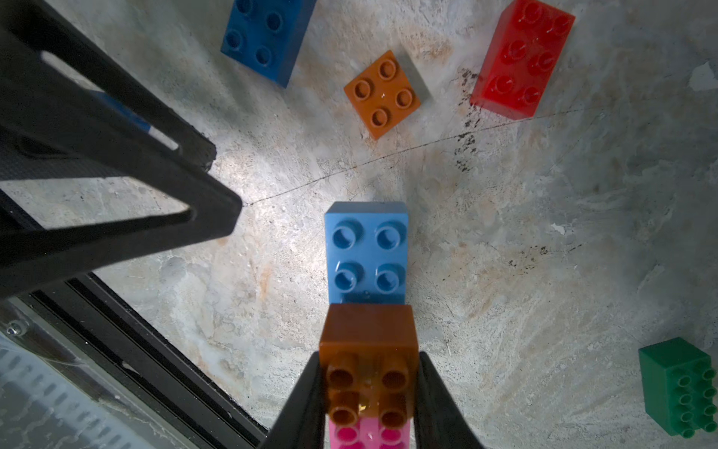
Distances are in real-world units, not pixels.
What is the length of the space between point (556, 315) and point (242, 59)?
269mm

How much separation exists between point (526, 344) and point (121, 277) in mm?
317

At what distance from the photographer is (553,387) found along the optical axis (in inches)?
8.33

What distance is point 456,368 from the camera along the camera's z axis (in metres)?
0.208

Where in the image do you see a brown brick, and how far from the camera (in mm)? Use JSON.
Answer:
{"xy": [369, 333], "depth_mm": 81}

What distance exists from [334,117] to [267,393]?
21.5 cm

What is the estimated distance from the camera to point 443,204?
17.3 cm

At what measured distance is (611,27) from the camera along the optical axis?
0.481 ft

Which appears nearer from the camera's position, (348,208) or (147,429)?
(348,208)

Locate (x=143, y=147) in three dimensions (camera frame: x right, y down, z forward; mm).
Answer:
(-58, -18, 66)

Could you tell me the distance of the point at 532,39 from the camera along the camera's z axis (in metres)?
0.132

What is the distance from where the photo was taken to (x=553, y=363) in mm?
206

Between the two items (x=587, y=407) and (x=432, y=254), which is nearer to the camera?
(x=432, y=254)

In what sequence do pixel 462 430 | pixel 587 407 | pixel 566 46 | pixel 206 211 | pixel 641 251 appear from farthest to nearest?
pixel 587 407 → pixel 641 251 → pixel 566 46 → pixel 206 211 → pixel 462 430

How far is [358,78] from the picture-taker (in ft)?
0.448

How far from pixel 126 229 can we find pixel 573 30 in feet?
0.762

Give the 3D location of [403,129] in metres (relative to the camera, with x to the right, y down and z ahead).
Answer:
(0.025, -0.055, 0.161)

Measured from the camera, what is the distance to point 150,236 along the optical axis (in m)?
0.079
